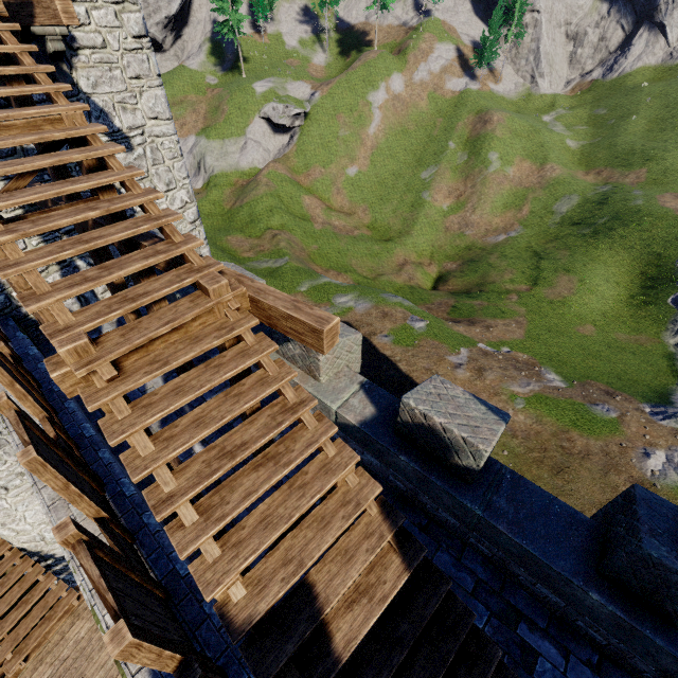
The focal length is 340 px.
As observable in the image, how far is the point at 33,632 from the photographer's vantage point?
9016 mm

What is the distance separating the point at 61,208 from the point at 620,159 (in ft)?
208

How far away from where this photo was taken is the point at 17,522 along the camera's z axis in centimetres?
923

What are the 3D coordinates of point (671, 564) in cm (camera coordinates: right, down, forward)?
(336, 228, 343)

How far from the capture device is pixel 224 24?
50.4m

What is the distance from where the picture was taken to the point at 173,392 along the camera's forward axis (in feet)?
11.0

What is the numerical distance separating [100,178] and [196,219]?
29.7ft

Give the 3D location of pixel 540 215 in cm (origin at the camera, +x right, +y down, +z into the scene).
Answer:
(2638, -1613, 4431)

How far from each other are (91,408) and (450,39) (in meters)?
79.8

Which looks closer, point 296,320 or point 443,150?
point 296,320

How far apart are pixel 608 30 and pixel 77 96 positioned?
84696mm

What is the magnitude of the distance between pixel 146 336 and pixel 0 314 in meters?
7.66

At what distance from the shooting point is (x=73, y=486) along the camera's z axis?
11.3 ft

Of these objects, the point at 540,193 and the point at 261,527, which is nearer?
the point at 261,527

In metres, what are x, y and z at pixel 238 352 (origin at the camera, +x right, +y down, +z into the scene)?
(-1.12, 0.15, 3.78)

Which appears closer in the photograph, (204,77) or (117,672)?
(117,672)

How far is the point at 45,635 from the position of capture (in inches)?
362

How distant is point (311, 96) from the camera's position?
177 ft

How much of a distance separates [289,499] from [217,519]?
2.20 ft

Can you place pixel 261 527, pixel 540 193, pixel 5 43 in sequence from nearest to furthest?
pixel 261 527 < pixel 5 43 < pixel 540 193

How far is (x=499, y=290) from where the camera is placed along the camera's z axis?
3678 cm

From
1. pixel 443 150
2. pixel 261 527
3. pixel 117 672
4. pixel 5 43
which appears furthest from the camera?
pixel 443 150

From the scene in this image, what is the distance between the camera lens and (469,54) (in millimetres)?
58938
